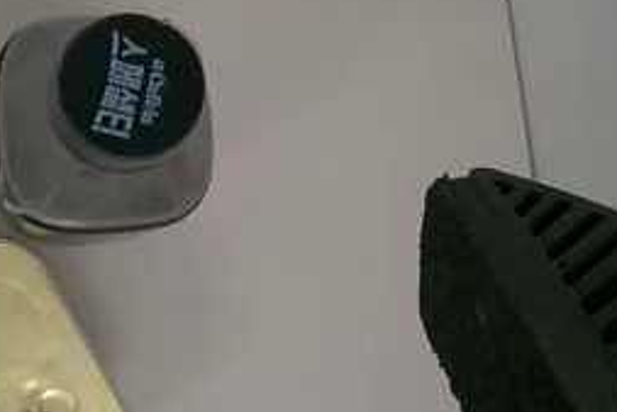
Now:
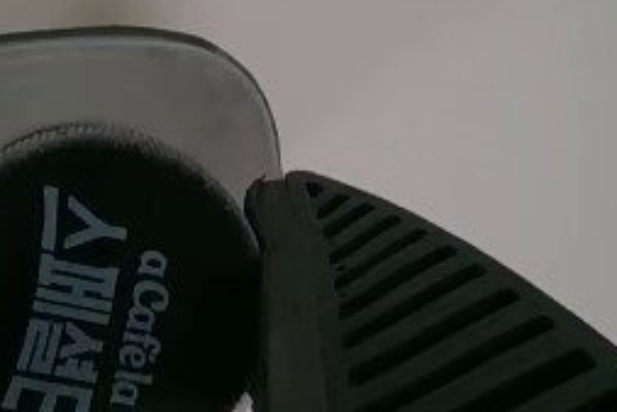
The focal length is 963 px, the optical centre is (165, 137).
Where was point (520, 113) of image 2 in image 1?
[354, 135]
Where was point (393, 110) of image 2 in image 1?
[270, 130]
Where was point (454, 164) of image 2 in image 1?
[312, 167]
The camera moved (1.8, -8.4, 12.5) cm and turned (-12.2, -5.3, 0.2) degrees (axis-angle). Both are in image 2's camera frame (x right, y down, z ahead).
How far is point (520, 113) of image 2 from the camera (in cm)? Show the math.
Same point in image 1: (354, 135)
Lens distortion: small
With the camera's turn undone = (354, 135) rotated by (12.2, 5.3, -0.2) degrees = (454, -77)
Shift in y = -77 - 113 = -190 px
Pixels from centre = -77 - 137 = -214 px
Depth = (focal length * move down - pixels from centre * move ahead) / shift = (963 * (-8.4) - (-214) * 12.5) / (-190) = (-8089.2 - (-2675)) / (-190) = -5414.2 / (-190) = 28.5 cm
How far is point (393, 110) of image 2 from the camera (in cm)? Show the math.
Same point in image 1: (270, 130)
Lens distortion: small
With the camera's turn undone = (270, 130) rotated by (12.2, 5.3, -0.2) degrees = (365, -81)
Shift in y = -81 - 110 = -191 px
Pixels from centre = -81 - 137 = -218 px
Depth = (focal length * move down - pixels from centre * move ahead) / shift = (963 * (-8.4) - (-218) * 12.5) / (-191) = (-8089.2 - (-2725)) / (-191) = -5364.2 / (-191) = 28.1 cm
